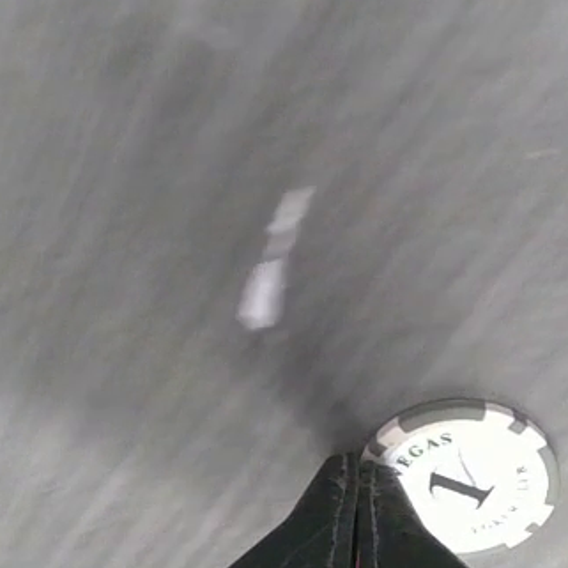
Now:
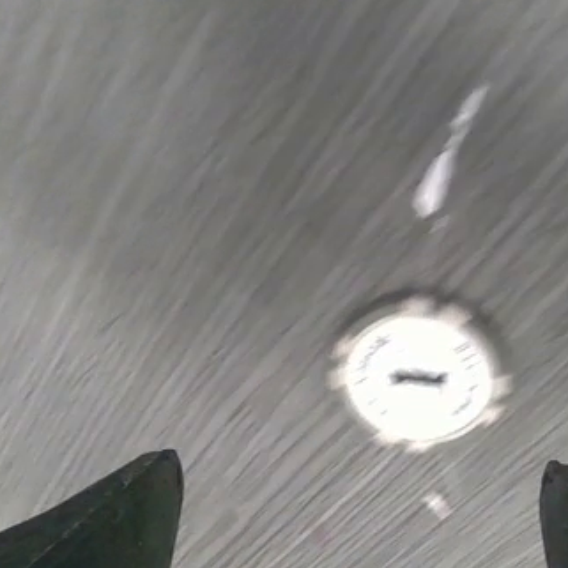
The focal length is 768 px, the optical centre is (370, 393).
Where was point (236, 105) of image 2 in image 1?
[17, 223]
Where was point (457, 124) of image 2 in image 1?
[279, 230]
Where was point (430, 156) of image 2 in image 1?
[250, 265]
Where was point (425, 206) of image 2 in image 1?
[253, 318]
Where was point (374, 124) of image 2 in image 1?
[183, 236]
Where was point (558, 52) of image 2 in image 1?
[381, 148]
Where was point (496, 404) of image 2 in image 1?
moved
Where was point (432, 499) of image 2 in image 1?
out of view
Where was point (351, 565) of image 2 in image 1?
out of view
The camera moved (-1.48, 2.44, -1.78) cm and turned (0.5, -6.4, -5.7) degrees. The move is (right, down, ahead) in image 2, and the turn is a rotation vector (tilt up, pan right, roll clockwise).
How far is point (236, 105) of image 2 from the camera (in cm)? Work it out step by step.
In image 1: (17, 223)
Lens distortion: small
Corrected for the turn = (17, 223) rotated by (-0.5, 6.4, 5.7) degrees = (134, 208)
Shift in y = 208 - 105 = 103 px
Pixels from centre = 208 - 393 = -185 px
Depth = (focal length · move down - pixels from centre · move ahead) / shift = (768 · 2.44 - (-185) · (-1.78)) / 103 = (1873.92 - 329.3) / 103 = 1544.62 / 103 = 15.0 cm
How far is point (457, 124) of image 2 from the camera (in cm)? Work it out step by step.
In image 1: (279, 230)
Lens distortion: small
Corrected for the turn = (279, 230) rotated by (-0.5, 6.4, 5.7) degrees = (381, 234)
Shift in y = 234 - 124 = 110 px
Pixels from centre = 234 - 393 = -159 px
Depth = (focal length · move down - pixels from centre · move ahead) / shift = (768 · 2.44 - (-159) · (-1.78)) / 110 = (1873.92 - 283.02) / 110 = 1590.9 / 110 = 14.5 cm
